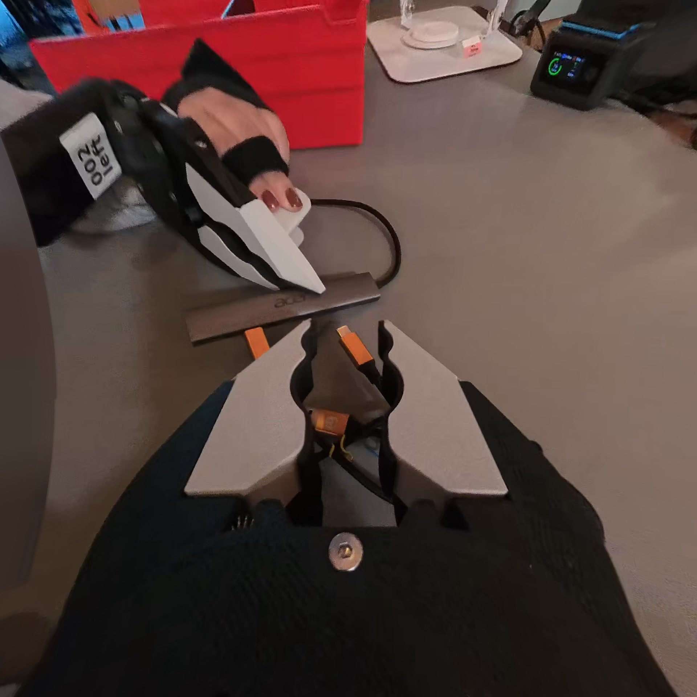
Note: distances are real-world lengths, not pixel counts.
As the crow flies, the spot at <305, 37> to the spot at <88, 506> is 35.3 cm.
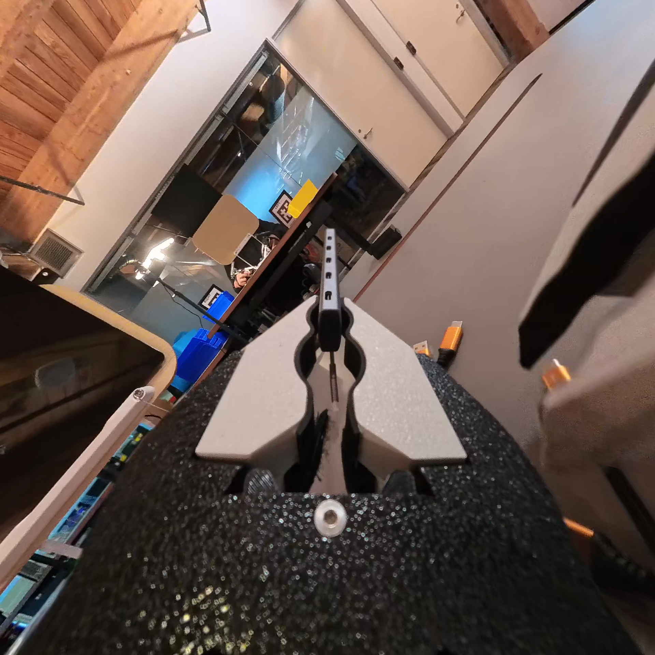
As the crow flies, the spot at <113, 253> to the spot at <492, 224> is 427.2 cm.
